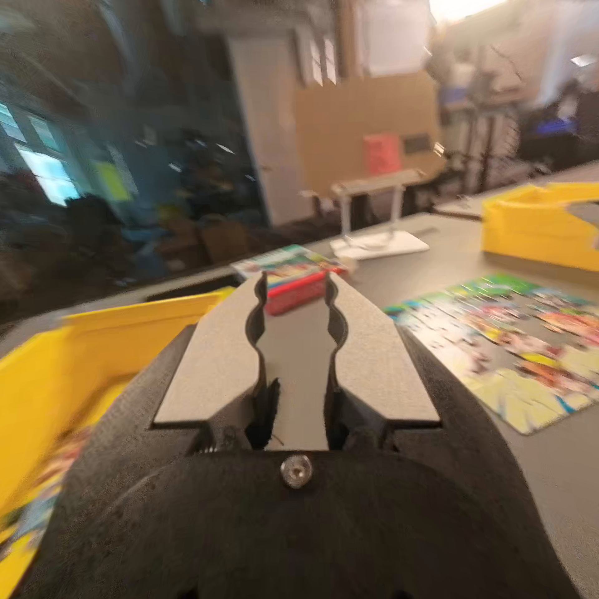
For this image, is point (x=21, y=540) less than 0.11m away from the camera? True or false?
False

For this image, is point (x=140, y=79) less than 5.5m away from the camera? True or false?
True

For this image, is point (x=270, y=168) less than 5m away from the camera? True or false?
True

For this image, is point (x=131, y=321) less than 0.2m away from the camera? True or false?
False

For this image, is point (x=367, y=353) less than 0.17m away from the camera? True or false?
True

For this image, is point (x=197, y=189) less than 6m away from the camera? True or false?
True

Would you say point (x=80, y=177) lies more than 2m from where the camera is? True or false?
True

